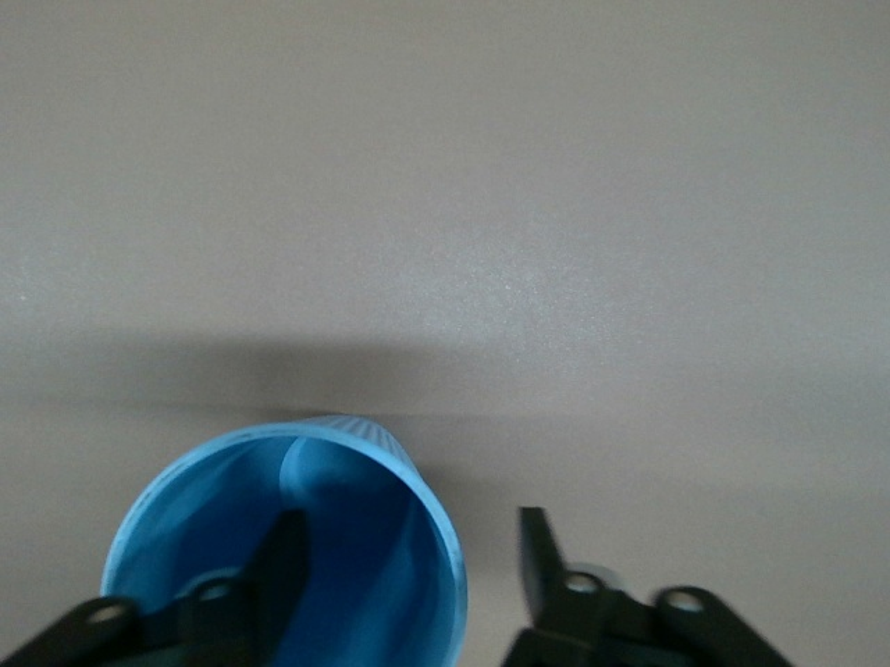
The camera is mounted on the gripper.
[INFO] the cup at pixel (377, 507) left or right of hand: left
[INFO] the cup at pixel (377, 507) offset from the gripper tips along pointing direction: 5.1 centimetres
